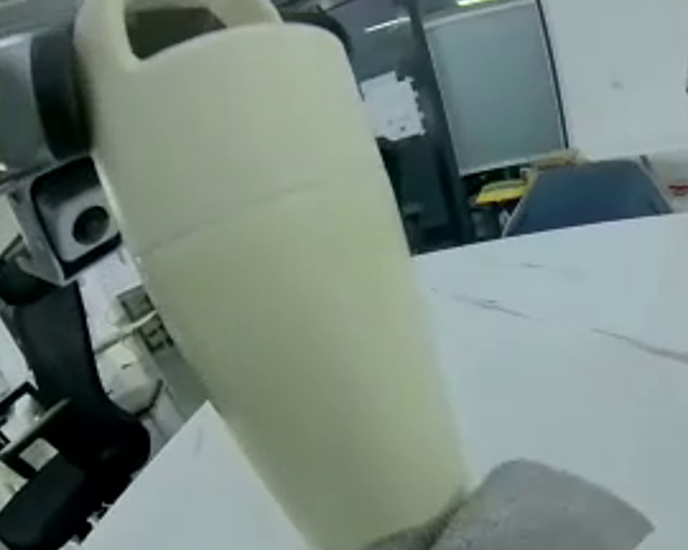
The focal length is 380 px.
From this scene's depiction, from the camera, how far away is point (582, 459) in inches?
5.83

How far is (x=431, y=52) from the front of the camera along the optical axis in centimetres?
288.3

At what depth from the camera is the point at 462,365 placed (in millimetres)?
277

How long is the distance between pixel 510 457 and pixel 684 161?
110.77 inches

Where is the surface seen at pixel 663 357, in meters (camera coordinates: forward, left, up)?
(0.194, -0.208, -0.043)

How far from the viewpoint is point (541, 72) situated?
8.590ft

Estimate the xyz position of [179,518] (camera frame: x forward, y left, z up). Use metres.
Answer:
(0.222, 0.119, -0.154)

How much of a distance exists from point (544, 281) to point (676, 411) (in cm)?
24.5

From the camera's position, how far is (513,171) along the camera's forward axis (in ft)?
9.677

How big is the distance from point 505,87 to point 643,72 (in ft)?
3.237

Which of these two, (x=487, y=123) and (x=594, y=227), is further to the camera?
(x=487, y=123)

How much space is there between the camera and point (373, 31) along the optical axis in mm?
2972

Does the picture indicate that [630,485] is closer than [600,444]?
Yes

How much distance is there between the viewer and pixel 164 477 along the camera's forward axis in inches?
10.88

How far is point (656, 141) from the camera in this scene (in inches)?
85.77

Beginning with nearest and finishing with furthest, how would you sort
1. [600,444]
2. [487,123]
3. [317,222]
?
[317,222]
[600,444]
[487,123]

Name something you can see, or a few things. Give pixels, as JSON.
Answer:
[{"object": "grey mesh cloth", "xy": [516, 525]}]

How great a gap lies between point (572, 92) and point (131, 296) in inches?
152.91
